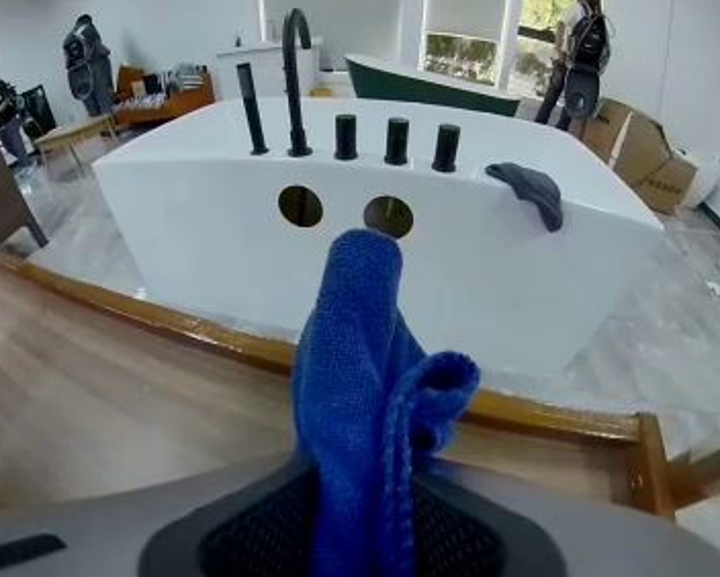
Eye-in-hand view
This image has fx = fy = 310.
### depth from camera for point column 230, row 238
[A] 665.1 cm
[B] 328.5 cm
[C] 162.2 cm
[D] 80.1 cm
[D]

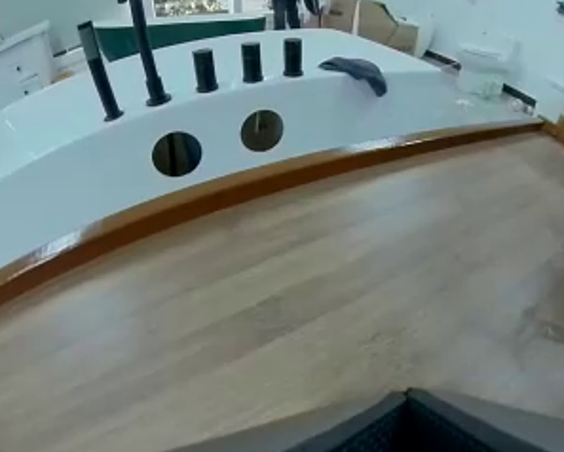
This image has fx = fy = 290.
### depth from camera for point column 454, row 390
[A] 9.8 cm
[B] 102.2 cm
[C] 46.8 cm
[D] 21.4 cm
[A]

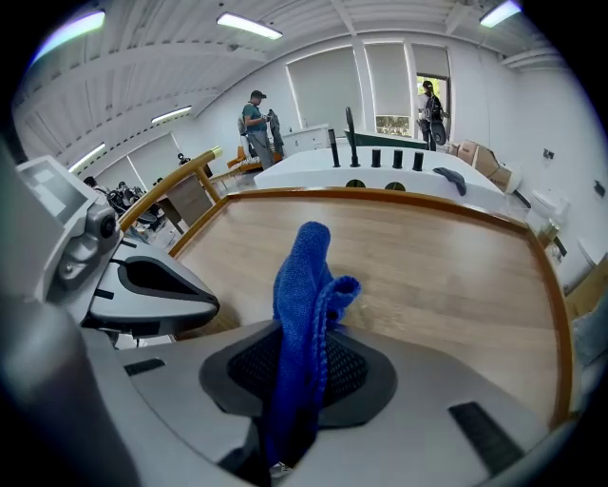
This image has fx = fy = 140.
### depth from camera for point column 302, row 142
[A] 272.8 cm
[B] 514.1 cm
[A]

